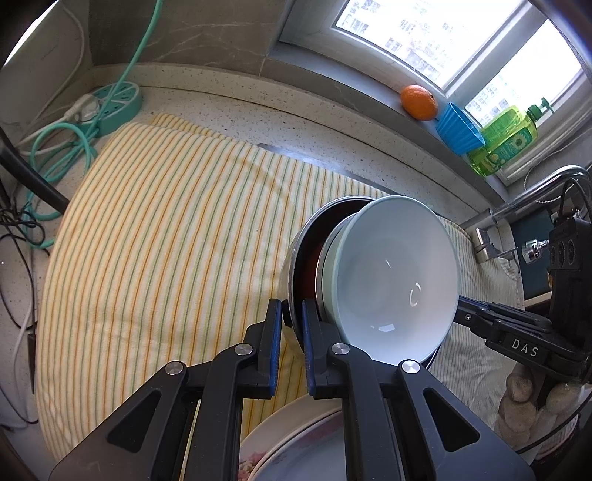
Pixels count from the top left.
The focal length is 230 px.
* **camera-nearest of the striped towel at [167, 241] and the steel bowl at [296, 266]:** the steel bowl
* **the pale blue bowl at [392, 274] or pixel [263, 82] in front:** the pale blue bowl at [392, 274]
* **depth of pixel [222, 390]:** 5.5 cm
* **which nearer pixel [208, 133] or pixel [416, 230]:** pixel [416, 230]
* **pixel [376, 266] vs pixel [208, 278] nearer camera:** pixel [376, 266]
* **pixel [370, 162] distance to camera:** 35.9 cm
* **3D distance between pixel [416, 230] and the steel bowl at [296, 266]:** 8.8 cm
